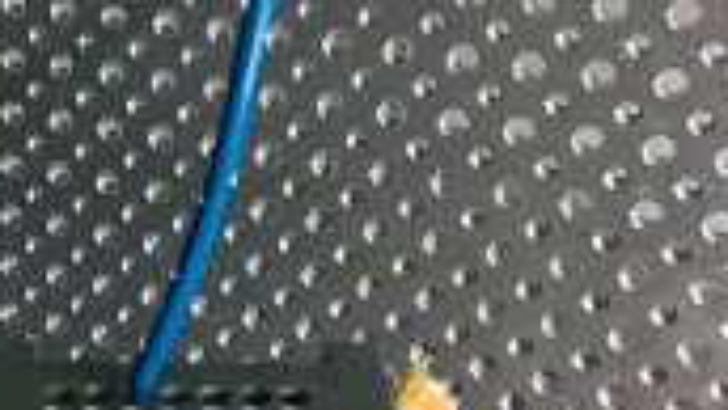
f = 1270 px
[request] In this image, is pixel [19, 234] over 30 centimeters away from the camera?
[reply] yes
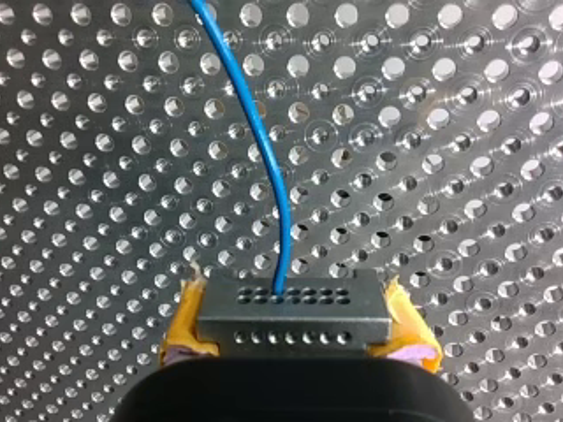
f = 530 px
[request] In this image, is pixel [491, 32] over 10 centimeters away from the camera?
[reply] yes
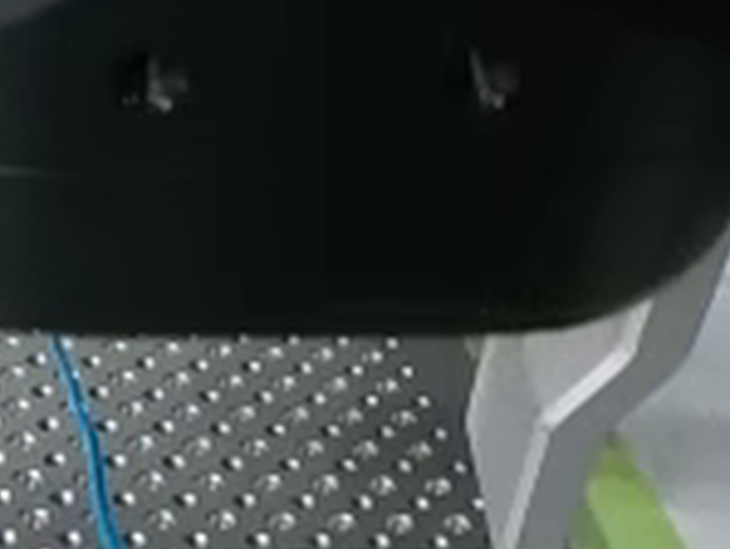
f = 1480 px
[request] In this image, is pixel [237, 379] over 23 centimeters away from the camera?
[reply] yes
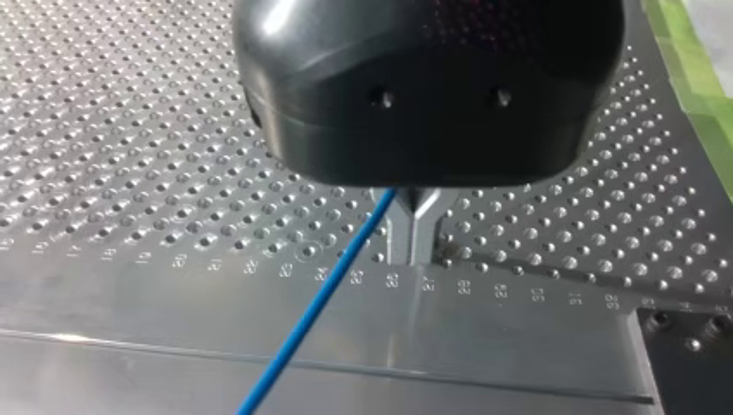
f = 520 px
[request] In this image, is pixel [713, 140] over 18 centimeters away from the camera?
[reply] yes
